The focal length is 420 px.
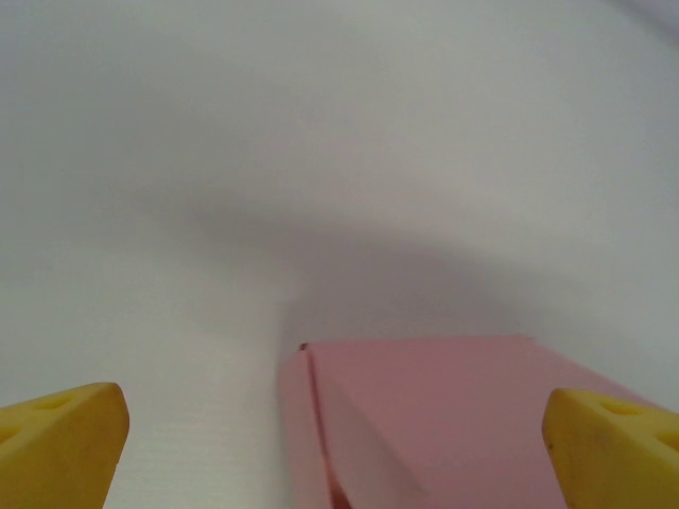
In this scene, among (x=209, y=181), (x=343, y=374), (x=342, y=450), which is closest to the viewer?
(x=342, y=450)

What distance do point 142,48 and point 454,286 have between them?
24.1 cm

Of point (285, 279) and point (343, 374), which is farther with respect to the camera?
point (285, 279)

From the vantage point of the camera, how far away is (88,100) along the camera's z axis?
8.27 inches

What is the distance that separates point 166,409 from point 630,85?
0.528 metres

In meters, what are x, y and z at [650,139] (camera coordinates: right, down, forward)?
(0.335, -0.122, 0.438)

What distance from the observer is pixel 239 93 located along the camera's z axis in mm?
246

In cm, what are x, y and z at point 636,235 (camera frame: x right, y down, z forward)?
(28.8, -1.8, 39.6)

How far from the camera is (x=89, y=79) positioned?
21.2 centimetres

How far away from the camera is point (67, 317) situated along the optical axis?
0.190m

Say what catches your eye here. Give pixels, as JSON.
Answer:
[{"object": "box", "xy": [446, 415]}]

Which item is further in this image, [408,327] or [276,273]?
[408,327]

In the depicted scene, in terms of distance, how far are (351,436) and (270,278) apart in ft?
0.337

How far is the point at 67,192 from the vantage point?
199 mm

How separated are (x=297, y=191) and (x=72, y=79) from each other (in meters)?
0.129

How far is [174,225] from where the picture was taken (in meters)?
0.218

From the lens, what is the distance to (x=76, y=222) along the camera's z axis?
0.199 m

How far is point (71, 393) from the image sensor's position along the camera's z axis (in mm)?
84
